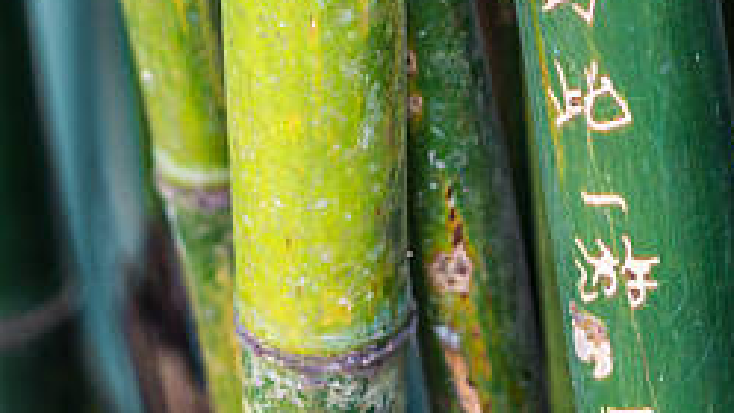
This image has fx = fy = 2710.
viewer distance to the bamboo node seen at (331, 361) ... 43.5 inches.
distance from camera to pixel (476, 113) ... 45.4 inches.
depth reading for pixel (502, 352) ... 47.1 inches.
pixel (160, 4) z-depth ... 47.3 inches.
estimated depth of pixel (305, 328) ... 43.2 inches.
